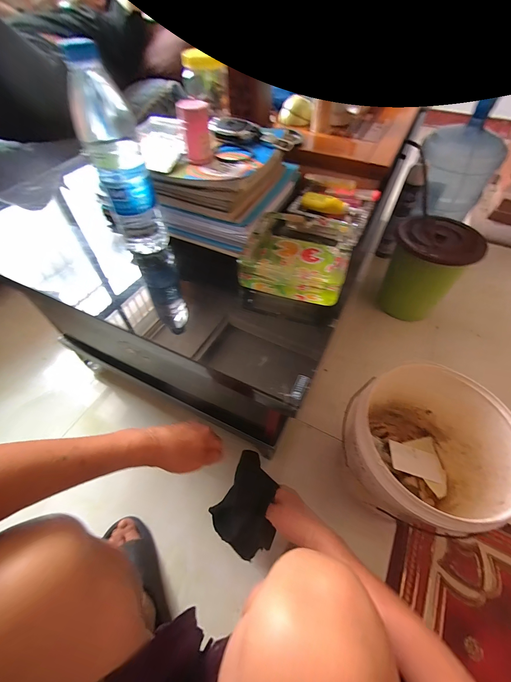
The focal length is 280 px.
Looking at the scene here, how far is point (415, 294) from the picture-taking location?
35.30 inches

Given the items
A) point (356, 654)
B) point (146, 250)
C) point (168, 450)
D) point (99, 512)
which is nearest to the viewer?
point (356, 654)

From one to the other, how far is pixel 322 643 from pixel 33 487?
0.847 ft

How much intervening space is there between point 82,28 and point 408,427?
1.540m

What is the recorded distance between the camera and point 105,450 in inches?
11.27

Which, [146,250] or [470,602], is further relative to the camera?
[470,602]

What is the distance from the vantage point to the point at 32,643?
193mm

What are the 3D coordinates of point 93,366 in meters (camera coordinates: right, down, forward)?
(-0.508, 0.080, 0.885)

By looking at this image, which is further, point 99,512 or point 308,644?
point 99,512

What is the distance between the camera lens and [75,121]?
0.304 m

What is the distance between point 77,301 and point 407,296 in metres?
2.506

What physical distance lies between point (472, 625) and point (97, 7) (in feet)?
6.918

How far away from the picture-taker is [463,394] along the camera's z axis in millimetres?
565

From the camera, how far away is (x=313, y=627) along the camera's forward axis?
0.633 feet

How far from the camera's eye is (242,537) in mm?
454

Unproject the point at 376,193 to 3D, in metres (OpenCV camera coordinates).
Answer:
(0.191, -0.231, 0.444)

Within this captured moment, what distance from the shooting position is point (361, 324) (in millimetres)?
991

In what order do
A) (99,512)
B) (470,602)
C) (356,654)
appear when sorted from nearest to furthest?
(356,654) < (470,602) < (99,512)

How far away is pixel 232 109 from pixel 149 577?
2.793 feet

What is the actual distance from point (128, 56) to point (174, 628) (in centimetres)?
165.8

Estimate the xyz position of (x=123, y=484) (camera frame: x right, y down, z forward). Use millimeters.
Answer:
(-317, 347, 681)

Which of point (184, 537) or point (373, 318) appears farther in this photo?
point (373, 318)

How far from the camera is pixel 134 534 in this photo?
0.577 meters
